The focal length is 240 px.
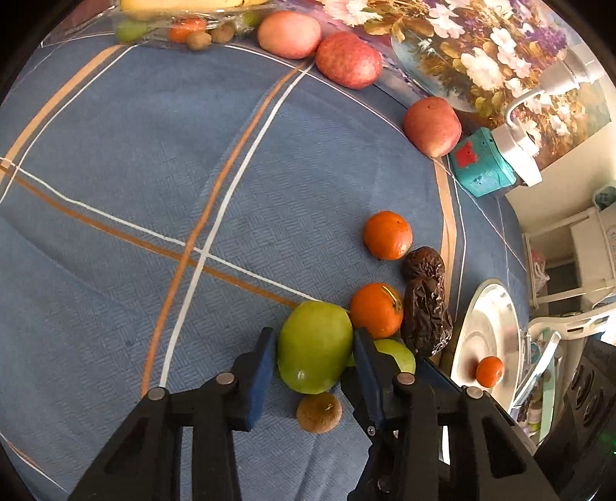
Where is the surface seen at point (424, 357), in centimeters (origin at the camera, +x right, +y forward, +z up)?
(7.9, 13.3, -7.0)

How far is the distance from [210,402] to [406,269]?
6.31 inches

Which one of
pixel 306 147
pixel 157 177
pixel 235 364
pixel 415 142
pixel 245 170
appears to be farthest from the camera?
pixel 415 142

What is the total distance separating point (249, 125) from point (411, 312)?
0.570 ft

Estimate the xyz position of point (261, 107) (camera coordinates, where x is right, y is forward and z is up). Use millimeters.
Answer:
(-38, 165, 117)

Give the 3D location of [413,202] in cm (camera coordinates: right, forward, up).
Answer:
(9.9, 20.6, 4.7)

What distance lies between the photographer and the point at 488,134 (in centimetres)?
23.3

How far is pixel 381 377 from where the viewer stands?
0.074 meters

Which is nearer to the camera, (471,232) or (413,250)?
(413,250)

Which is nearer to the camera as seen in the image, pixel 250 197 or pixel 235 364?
pixel 235 364

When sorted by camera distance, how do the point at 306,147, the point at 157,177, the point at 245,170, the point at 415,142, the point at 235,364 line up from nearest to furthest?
the point at 235,364
the point at 157,177
the point at 245,170
the point at 306,147
the point at 415,142

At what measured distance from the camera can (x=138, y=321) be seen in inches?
3.78

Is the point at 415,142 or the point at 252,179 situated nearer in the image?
the point at 252,179

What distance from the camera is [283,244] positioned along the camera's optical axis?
0.144 meters

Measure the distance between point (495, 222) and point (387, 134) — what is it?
279 millimetres

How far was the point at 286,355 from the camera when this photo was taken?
10.3 centimetres

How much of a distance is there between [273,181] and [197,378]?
129 millimetres

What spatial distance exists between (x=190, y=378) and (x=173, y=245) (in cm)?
7.2

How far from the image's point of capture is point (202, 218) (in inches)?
4.98

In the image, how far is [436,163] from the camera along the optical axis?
261 mm

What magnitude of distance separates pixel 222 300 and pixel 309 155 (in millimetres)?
121

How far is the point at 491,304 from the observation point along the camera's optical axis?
229mm

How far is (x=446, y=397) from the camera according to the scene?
0.061 m
